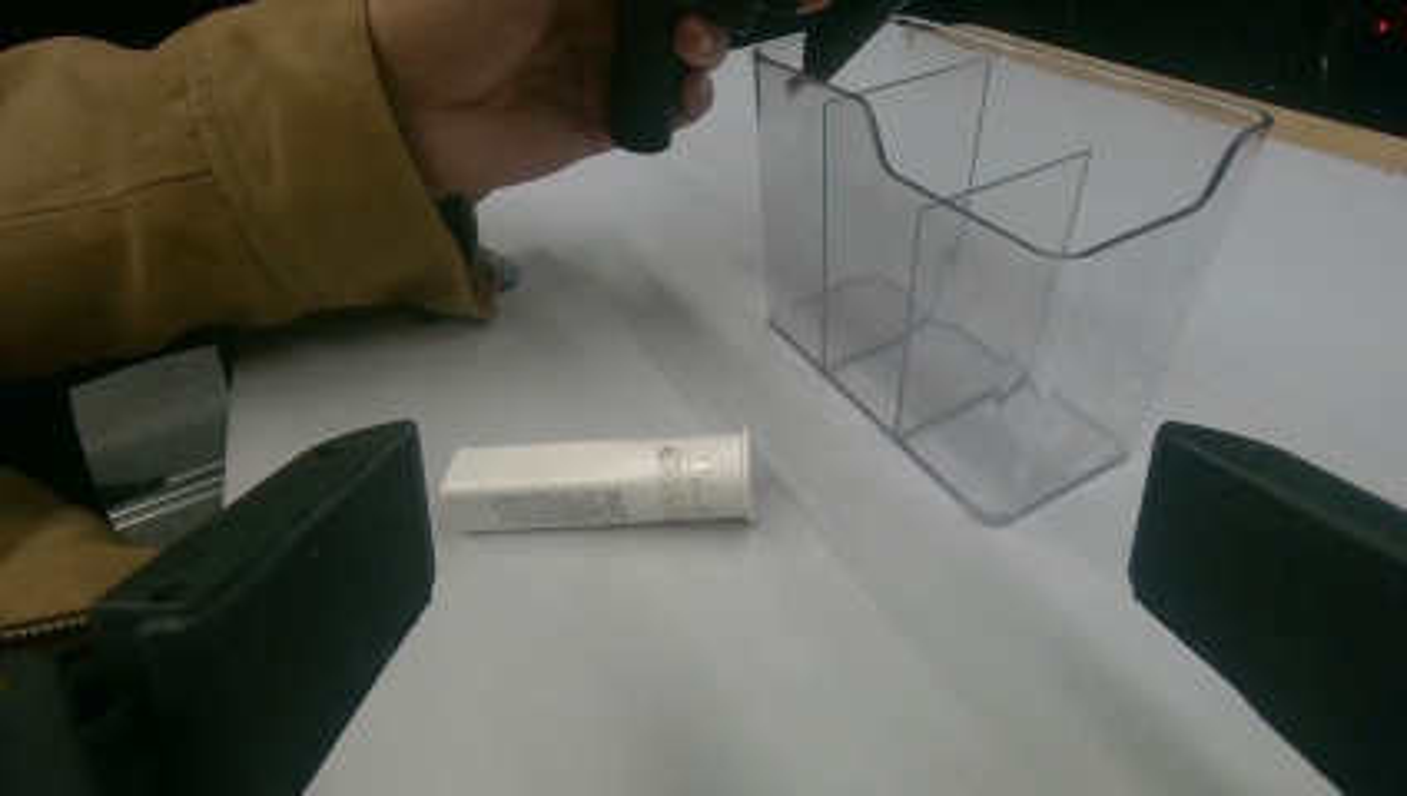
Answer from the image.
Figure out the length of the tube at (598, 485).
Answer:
It measures roughly 8.6 cm.
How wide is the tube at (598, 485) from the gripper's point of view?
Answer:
That'd be about 2.4 cm.
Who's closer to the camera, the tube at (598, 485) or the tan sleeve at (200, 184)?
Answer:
It looks like the tube is nearer.
